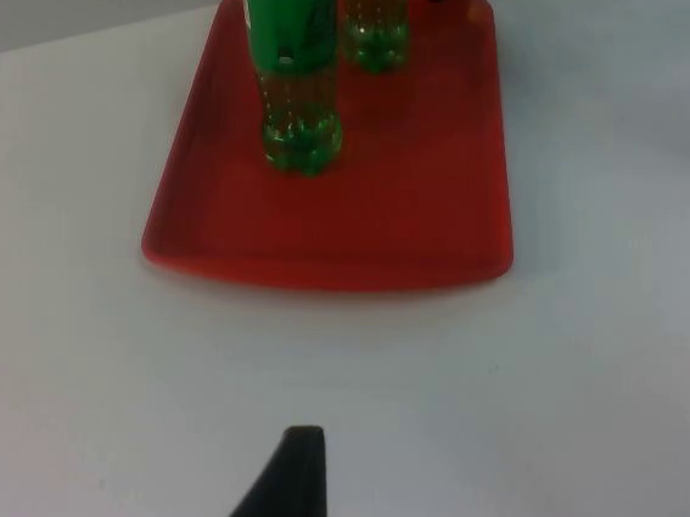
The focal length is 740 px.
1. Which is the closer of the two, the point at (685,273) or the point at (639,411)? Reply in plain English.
The point at (639,411) is nearer.
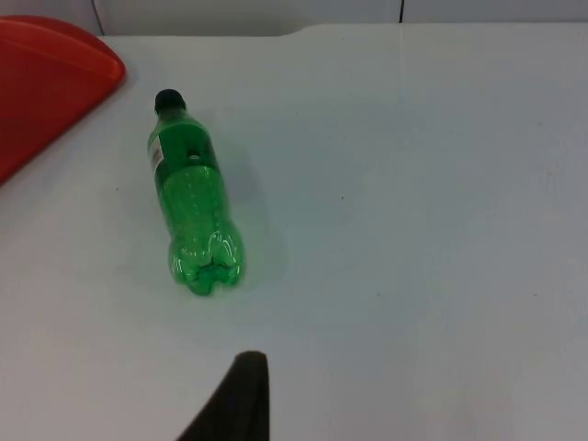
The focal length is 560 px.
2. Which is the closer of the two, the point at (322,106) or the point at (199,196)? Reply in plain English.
The point at (199,196) is nearer.
